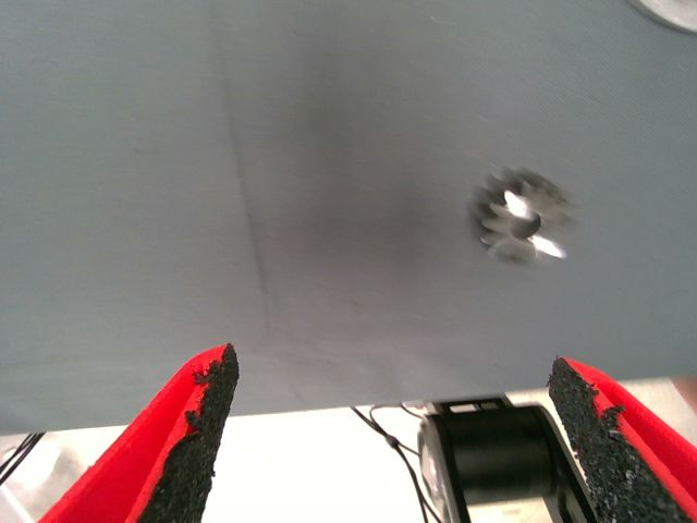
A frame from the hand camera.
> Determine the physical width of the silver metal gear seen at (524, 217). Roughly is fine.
2 inches wide.
